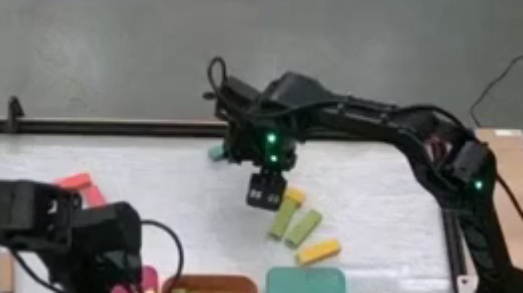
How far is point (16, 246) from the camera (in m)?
0.709
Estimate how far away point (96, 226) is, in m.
0.735
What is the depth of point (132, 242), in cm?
75.2
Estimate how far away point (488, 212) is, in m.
0.821
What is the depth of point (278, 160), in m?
0.999
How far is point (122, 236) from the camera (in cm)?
73.3
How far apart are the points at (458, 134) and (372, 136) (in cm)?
10.5
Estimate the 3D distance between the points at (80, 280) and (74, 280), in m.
0.008
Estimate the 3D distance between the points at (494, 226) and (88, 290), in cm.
53.8
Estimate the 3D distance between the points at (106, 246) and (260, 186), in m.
0.354
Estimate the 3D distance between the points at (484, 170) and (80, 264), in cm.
50.6
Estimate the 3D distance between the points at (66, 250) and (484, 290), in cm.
60.0
